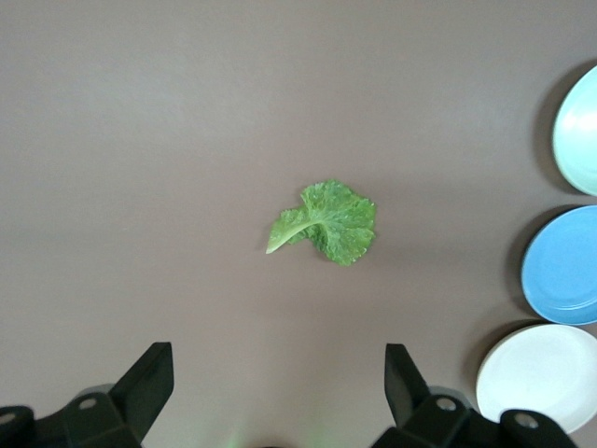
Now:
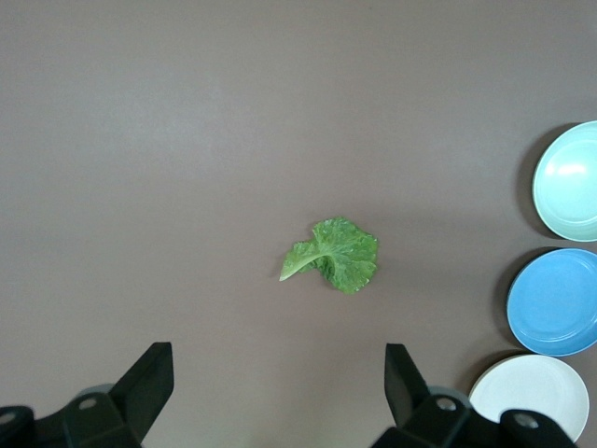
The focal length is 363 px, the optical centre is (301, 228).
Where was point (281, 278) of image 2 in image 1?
[267, 251]
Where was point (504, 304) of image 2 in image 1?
[518, 270]
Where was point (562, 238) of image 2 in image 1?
[585, 194]
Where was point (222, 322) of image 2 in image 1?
[207, 301]
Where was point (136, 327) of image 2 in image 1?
[115, 309]
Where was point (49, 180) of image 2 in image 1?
[1, 151]
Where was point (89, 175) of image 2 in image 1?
[45, 144]
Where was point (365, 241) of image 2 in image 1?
[361, 206]
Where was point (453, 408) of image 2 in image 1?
on the gripper
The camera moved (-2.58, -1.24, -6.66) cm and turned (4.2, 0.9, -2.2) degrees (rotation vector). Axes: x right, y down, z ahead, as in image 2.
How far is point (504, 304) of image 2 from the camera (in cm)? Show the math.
Same point in image 1: (518, 270)
Lens distortion: small
Corrected for the turn = (518, 270) rotated by (-4.2, -0.9, 2.2) degrees = (511, 305)
Disparity in x = 511 - 504 = 7 px, too small to triangulate
Depth by eye ≈ 64.9 cm
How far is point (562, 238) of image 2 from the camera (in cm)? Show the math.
Same point in image 1: (585, 194)
Lens distortion: small
Corrected for the turn = (585, 194) rotated by (-4.2, -0.9, 2.2) degrees = (576, 232)
Disparity in x = 576 - 562 = 14 px
Pixels from centre = 576 - 301 = 275 px
Depth = (focal length · move right - pixels from centre · move ahead) / disparity = (363 · (-2.58) - 275 · (-6.66)) / 14 = (-936.54 - (-1831.5)) / 14 = 894.96 / 14 = 63.9 cm
